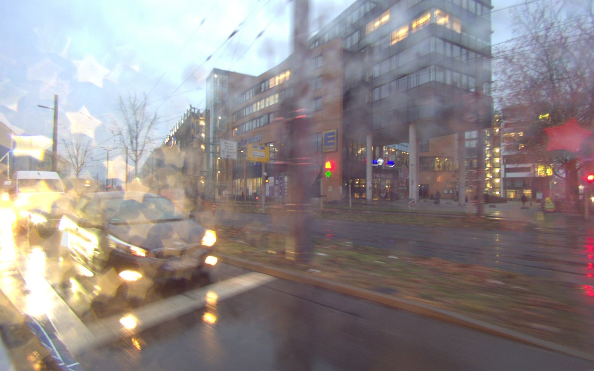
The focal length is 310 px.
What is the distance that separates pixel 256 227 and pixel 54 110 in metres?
24.5

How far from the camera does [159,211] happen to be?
6.75 metres

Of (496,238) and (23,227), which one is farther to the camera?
(23,227)

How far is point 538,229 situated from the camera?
44.5ft

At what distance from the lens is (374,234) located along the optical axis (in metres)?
12.1

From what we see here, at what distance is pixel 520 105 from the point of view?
24.6m

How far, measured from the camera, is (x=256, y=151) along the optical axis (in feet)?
127

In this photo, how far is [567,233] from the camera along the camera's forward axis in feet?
41.6

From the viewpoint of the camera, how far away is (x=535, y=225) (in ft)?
50.3

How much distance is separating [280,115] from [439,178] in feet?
233

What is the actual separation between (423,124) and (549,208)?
50.7ft

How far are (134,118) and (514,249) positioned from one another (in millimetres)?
15013

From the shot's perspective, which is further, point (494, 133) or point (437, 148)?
point (437, 148)

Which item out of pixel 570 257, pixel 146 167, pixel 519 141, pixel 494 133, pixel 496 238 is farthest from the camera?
pixel 146 167

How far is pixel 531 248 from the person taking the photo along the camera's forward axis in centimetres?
909

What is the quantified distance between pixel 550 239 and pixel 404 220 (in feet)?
25.3

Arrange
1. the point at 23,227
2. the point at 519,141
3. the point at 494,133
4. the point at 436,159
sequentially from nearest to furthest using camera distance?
1. the point at 23,227
2. the point at 494,133
3. the point at 519,141
4. the point at 436,159

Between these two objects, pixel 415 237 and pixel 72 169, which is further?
pixel 72 169

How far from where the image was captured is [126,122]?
43.3 feet

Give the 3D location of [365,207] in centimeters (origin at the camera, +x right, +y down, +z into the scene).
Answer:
(829, 254, 3492)

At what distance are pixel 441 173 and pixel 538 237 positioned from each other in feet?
206

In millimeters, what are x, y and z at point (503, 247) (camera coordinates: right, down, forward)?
(6345, 1844, 9270)

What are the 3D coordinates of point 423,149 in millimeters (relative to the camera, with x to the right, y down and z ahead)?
(30628, -7905, 71878)
